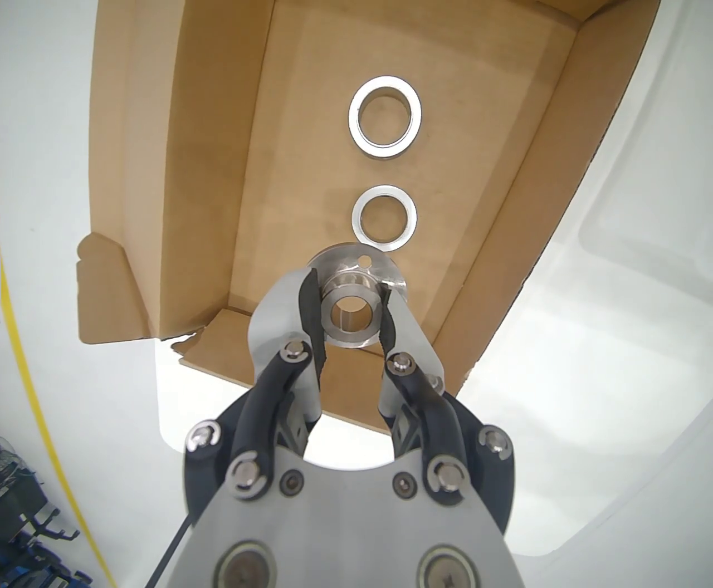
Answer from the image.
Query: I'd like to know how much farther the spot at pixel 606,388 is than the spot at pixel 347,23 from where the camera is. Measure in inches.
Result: 2.8 inches
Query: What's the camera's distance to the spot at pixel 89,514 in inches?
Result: 78.2 inches
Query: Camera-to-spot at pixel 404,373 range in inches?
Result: 3.3 inches
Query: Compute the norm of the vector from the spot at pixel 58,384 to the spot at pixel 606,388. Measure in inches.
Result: 89.5 inches
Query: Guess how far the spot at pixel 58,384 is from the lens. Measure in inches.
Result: 55.3 inches
